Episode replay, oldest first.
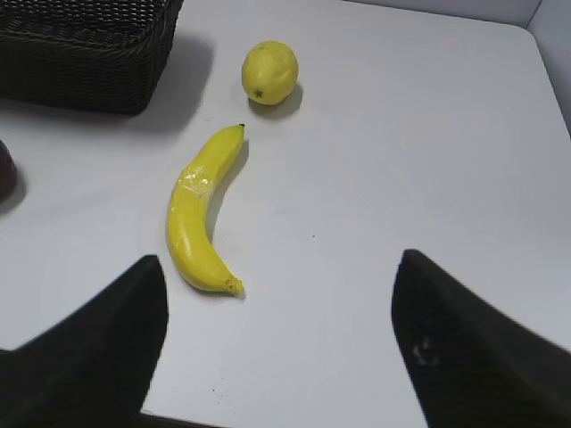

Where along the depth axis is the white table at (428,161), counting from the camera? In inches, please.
Around 17.4 inches

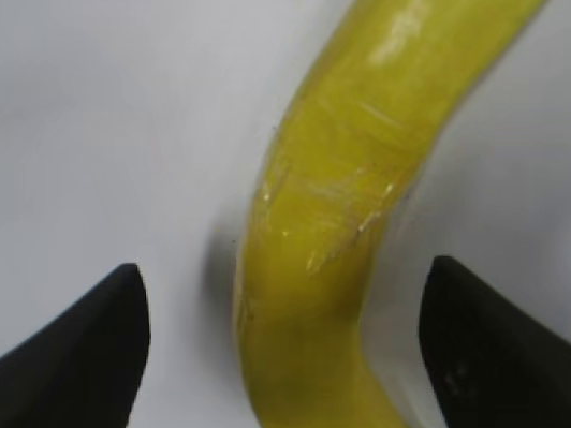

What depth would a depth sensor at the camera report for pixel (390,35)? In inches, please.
Around 4.9 inches

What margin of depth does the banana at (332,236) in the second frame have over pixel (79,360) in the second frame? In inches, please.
Around 2.1 inches

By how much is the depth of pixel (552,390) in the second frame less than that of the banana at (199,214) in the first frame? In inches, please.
12.0 inches

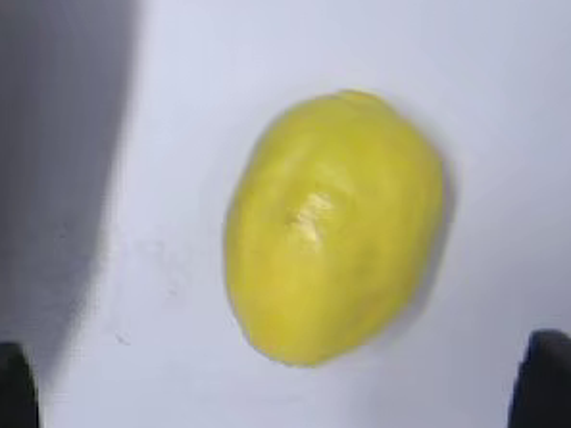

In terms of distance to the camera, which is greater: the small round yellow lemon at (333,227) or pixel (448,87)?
Pixel (448,87)

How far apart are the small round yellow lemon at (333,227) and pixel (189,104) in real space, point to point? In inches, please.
Around 3.3 inches

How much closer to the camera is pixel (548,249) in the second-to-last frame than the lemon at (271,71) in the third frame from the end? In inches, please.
11.6 inches

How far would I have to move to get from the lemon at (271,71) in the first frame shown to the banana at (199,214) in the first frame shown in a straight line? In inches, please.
Around 6.9 inches

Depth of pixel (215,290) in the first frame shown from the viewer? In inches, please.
Around 13.5 inches

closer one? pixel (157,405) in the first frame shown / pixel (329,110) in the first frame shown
Pixel (157,405) in the first frame shown

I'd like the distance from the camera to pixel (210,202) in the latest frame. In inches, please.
Around 12.9 inches

